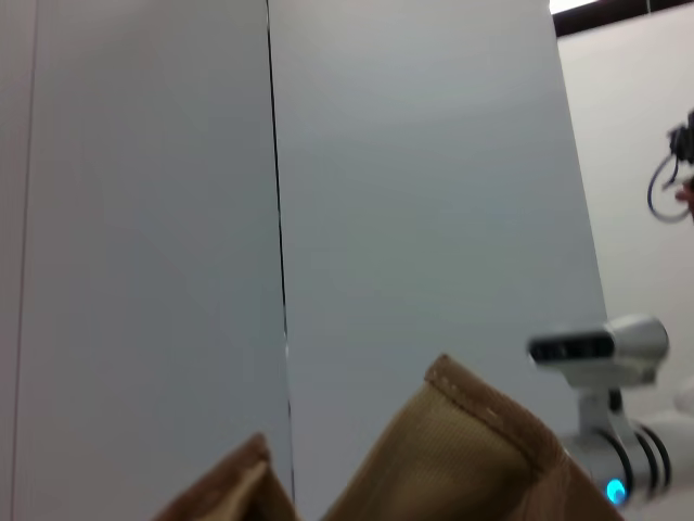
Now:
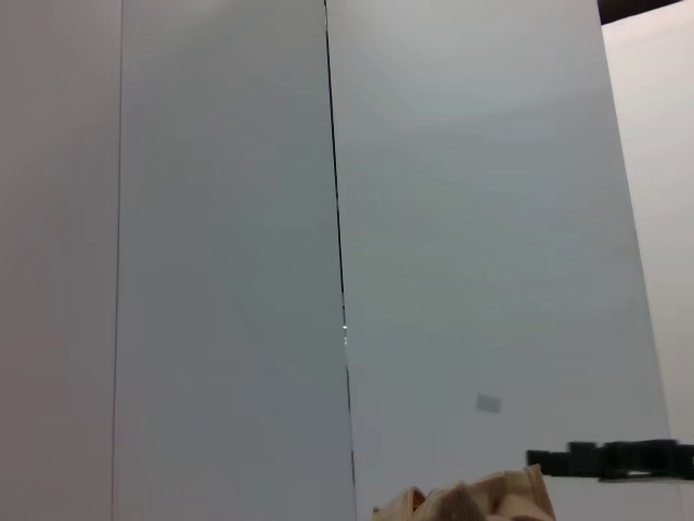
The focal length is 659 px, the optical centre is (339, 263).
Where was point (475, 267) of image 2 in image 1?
[425, 272]
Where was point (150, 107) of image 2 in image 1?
[66, 84]
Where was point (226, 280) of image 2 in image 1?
[153, 284]
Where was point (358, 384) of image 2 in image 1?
[300, 399]
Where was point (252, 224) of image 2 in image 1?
[184, 221]
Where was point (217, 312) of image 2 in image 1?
[143, 319]
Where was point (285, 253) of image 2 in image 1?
[222, 255]
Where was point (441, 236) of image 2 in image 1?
[390, 238]
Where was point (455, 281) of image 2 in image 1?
[405, 287]
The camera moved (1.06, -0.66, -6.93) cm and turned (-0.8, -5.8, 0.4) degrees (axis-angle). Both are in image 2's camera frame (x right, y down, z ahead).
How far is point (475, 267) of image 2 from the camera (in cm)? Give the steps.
Same point in image 1: (425, 272)
Lens distortion: small
With the camera's turn undone = (425, 272) rotated by (0.8, 5.8, -0.4) degrees = (494, 262)
Disparity in x = 494 - 475 = 19 px
Pixels from centre = 494 - 339 = 155 px
Depth = (focal length * move right - pixels from centre * move ahead) / disparity = (659 * 1.06 - 155 * (-6.93)) / 19 = (698.54 - (-1074.15)) / 19 = 1772.69 / 19 = 93.3 cm
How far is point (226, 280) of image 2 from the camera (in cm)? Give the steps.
Same point in image 1: (153, 284)
Lens distortion: small
With the camera's turn undone = (153, 284) rotated by (0.8, 5.8, -0.4) degrees = (223, 275)
Disparity in y = 275 - 280 = -5 px, too small to triangulate
Depth by eye: about 74.1 cm
